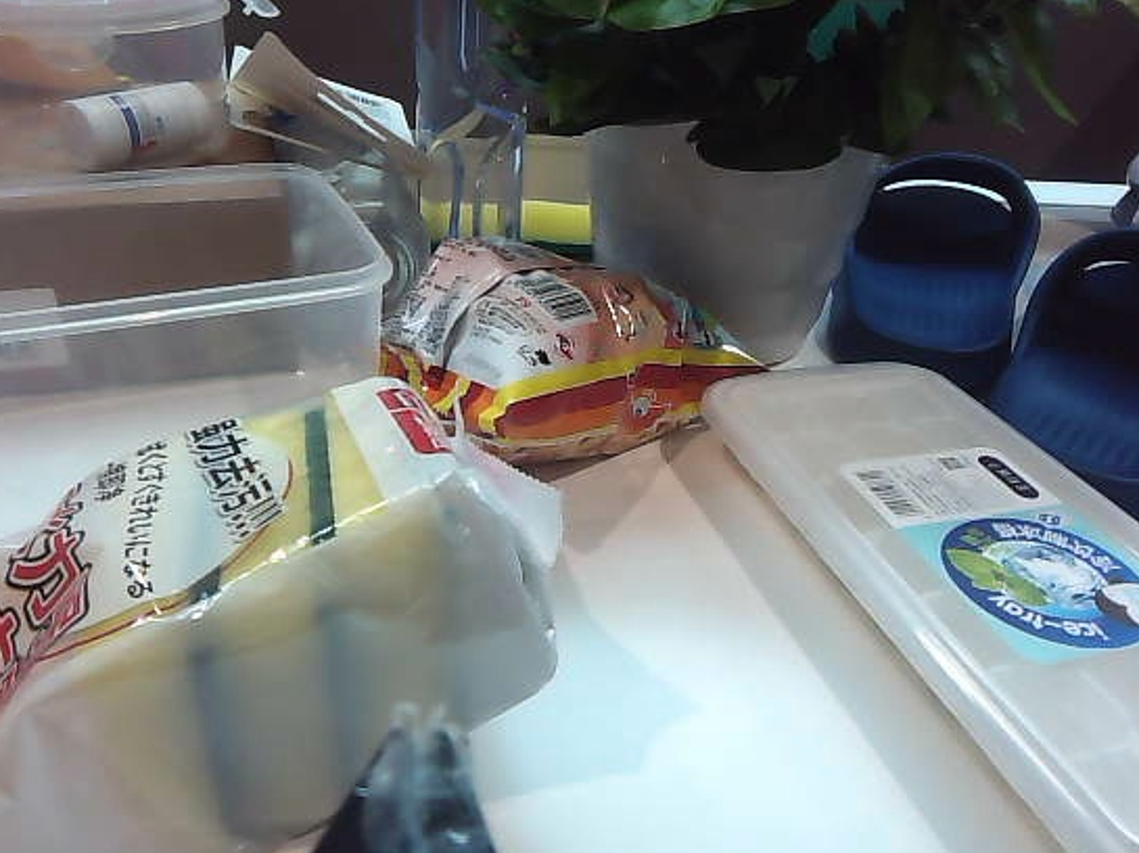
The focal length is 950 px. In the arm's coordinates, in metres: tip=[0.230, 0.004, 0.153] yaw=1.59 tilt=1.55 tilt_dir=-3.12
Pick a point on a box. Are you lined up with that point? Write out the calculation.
Box: at (44, 354)
Going straight down, the gripper lands: below the picture
Gap right in the picture: about -0.140 m
Gap up in the picture: about 0.202 m
Picture right, in the arm's axes = (cos(yaw), sin(yaw)) = (cos(1.59), sin(1.59)) = (-0.019, 1.000)
Picture up, in the arm's axes = (-sin(yaw), cos(yaw)) = (-1.000, -0.019)
Move = gap right * picture right + gap up * picture up = -0.140 * (-0.019, 1.000) + 0.202 * (-1.000, -0.019) = (-0.199, -0.144) m
Goal = tip + move = (0.230, 0.004) + (-0.199, -0.144) = (0.031, -0.140) m
Length of the move = sqrt((-0.199)^2 + (-0.144)^2) = 0.246 m
Lined up (within 0.02 m)? 0.246 >= 0.02, so no
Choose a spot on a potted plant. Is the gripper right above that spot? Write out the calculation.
Potted plant: at (701, 15)
Going straight down, the gripper lands: below the picture
Gap right in the picture: about 0.078 m
Gap up in the picture: about 0.264 m
Picture right, in the arm's axes = (cos(yaw), sin(yaw)) = (cos(1.59), sin(1.59)) = (-0.019, 1.000)
Picture up, in the arm's axes = (-sin(yaw), cos(yaw)) = (-1.000, -0.019)
Move = gap right * picture right + gap up * picture up = 0.078 * (-0.019, 1.000) + 0.264 * (-1.000, -0.019) = (-0.265, 0.073) m
Goal = tip + move = (0.230, 0.004) + (-0.265, 0.073) = (-0.035, 0.077) m
Length of the move = sqrt((-0.265)^2 + 0.073^2) = 0.275 m
Lined up (within 0.02 m)? 0.275 >= 0.02, so no
